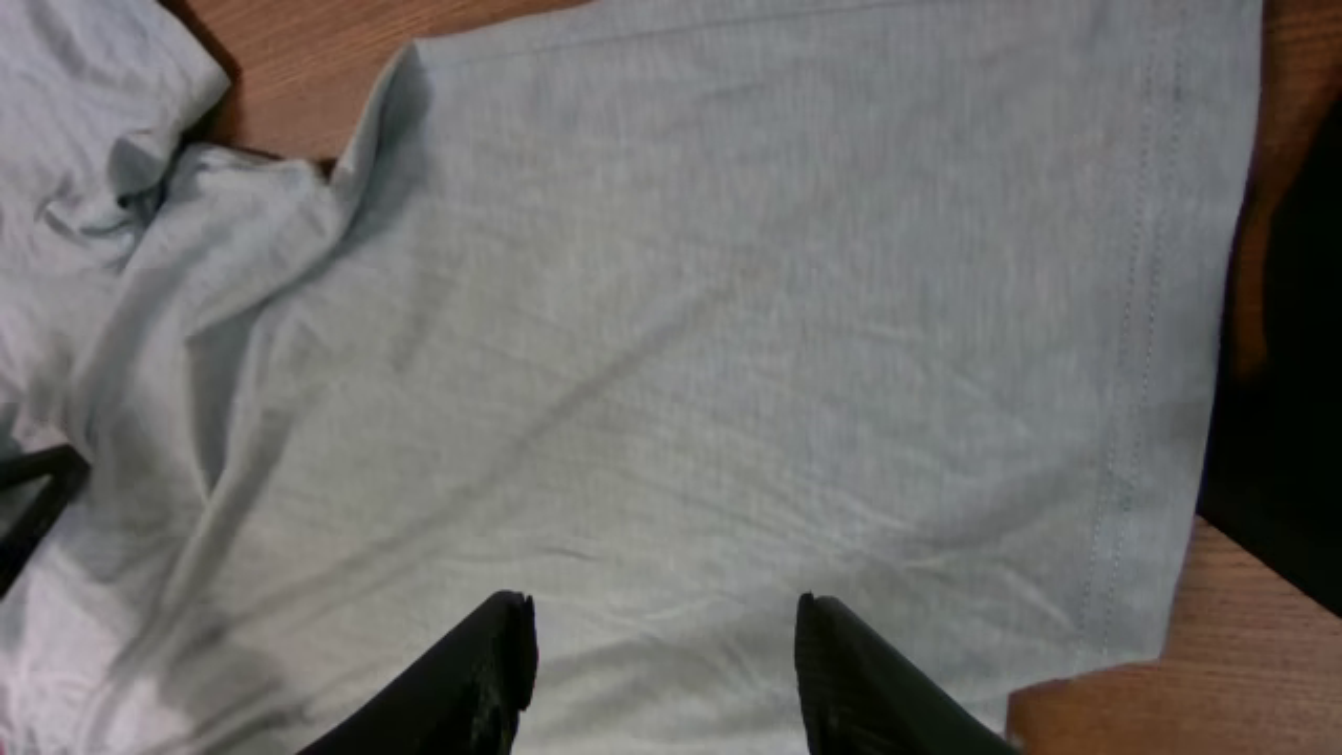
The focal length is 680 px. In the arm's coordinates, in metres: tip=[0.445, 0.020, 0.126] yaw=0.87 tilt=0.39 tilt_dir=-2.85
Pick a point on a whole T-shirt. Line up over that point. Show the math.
Whole T-shirt: at (716, 328)
Spot straight below the gripper: (802, 397)
Offset right in the image ≈ -0.029 m
Offset up in the image ≈ 0.021 m
Image right, in the arm's axes = (cos(yaw), sin(yaw)) = (cos(0.87), sin(0.87)) = (0.645, 0.764)
Image up, in the arm's axes = (-sin(yaw), cos(yaw)) = (-0.764, 0.645)
Move = offset right × image right + offset up × image up = -0.029 × (0.645, 0.764) + 0.021 × (-0.764, 0.645) = (-0.035, -0.009) m
Goal = tip + move = (0.445, 0.020) + (-0.035, -0.009) = (0.410, 0.011) m
Length of the move = √((-0.035)² + (-0.009)²) = 0.036 m
Lined up before moving (within 0.02 m)? 0.036 ≥ 0.02, so no
